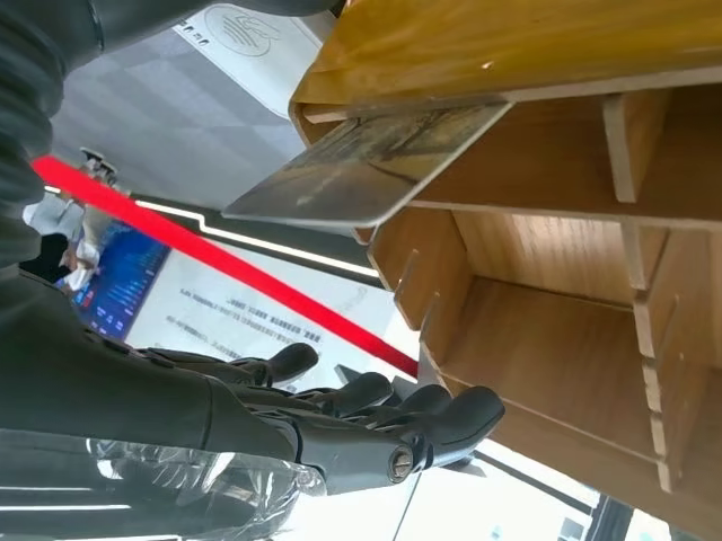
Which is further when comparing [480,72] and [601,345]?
[601,345]

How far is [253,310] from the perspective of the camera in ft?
12.81

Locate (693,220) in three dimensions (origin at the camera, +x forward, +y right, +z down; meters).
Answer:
(0.092, 0.064, -0.010)

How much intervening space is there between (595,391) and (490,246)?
7.3cm

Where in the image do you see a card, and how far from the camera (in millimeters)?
[369, 165], 104 millimeters

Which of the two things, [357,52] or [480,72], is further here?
[357,52]

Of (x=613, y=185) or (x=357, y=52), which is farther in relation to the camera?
(x=357, y=52)

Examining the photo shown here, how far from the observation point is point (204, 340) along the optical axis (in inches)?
159.85

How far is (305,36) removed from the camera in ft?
0.60

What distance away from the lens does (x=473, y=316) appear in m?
0.23

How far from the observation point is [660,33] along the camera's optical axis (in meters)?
0.08

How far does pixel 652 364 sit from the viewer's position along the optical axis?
0.427 feet

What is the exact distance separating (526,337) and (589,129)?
0.355ft

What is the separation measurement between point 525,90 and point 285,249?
385.3 cm

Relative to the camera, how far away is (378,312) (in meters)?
3.22

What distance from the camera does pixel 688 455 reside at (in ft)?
0.56

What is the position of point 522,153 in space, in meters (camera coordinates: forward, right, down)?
(0.129, 0.043, -0.031)

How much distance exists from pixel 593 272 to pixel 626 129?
10.5 cm
